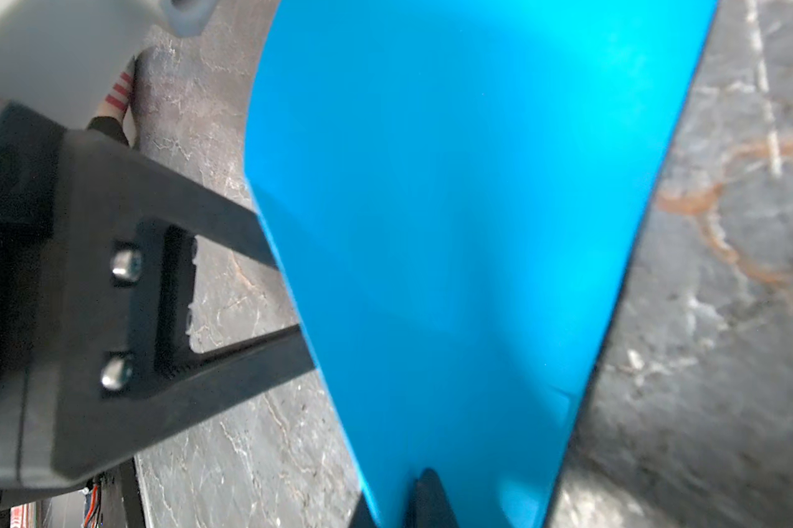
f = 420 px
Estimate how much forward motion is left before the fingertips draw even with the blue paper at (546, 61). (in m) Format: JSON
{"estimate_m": 0.034}

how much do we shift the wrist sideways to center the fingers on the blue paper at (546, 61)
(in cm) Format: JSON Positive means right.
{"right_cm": 3.2}

